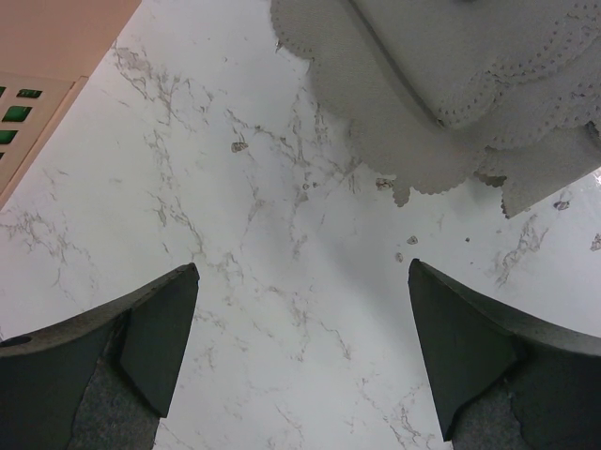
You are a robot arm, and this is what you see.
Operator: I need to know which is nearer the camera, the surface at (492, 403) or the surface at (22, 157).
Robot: surface at (492, 403)
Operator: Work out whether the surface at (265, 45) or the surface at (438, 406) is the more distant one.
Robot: surface at (265, 45)
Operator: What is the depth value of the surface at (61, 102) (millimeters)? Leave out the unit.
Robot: 232
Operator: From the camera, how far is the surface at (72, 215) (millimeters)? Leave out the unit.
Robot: 260
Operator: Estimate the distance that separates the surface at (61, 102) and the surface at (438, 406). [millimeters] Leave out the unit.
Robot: 266
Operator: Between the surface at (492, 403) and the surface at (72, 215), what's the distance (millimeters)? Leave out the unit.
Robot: 278
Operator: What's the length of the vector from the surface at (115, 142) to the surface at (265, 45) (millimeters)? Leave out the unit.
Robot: 117
